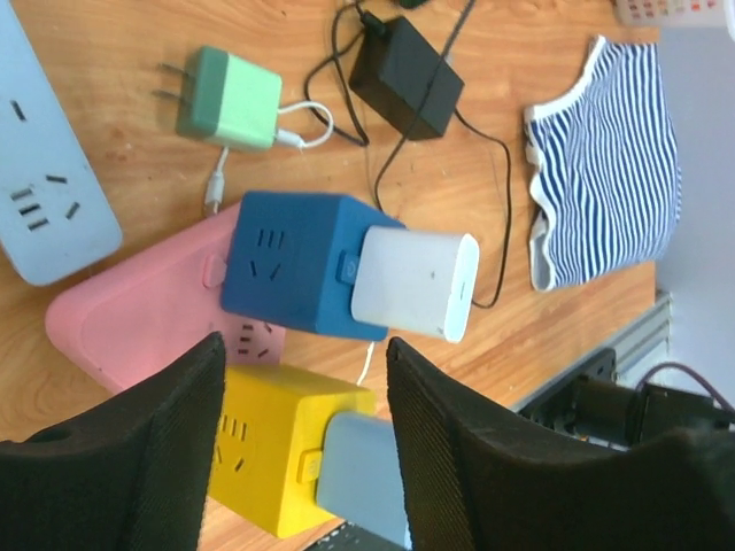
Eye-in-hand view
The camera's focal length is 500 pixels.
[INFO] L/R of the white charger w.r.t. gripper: Right.
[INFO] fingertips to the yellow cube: 2.4 inches.
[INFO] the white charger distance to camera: 7.8 inches.
